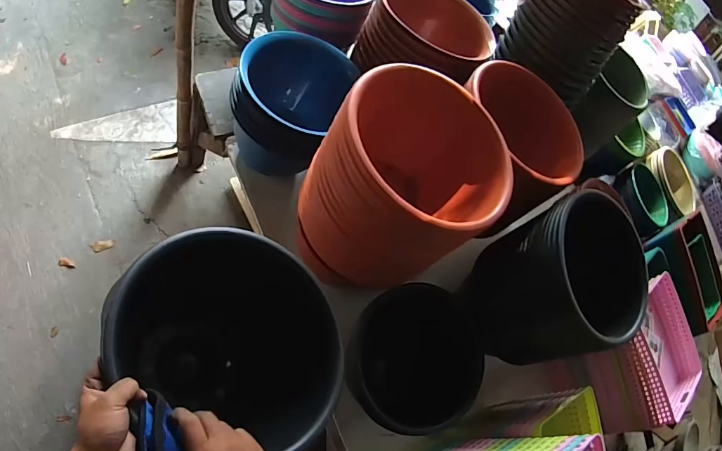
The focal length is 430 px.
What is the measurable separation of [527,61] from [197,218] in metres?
1.192

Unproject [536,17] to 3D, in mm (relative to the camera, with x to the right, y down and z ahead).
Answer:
(445, -469, 883)

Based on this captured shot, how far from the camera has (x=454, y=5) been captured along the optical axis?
95.7cm

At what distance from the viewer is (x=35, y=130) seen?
1335 mm

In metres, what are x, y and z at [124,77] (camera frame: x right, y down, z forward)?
(-0.994, -0.658, 1.601)

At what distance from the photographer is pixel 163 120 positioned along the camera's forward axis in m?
1.568

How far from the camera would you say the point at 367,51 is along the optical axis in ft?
3.178

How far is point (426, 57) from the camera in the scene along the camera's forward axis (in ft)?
2.912

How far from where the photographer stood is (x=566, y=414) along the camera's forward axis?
0.812 meters

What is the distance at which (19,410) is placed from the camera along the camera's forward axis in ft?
3.142

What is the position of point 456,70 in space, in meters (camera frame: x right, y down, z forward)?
(0.216, -0.320, 0.866)

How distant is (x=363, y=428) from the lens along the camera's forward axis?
915 mm

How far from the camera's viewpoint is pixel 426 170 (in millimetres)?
825
